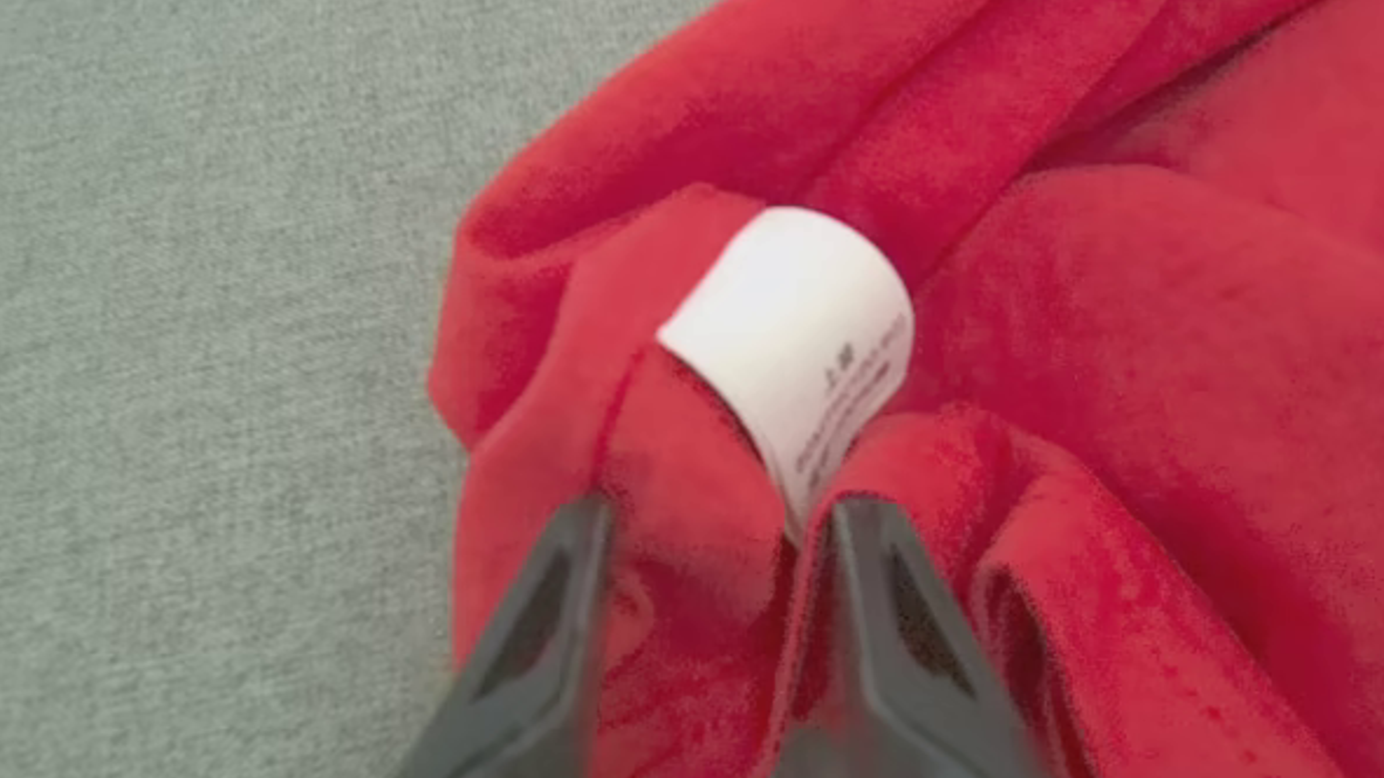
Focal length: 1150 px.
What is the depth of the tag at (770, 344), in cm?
11.0
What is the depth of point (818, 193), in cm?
12.0
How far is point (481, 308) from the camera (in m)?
0.111
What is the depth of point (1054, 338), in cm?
11.4
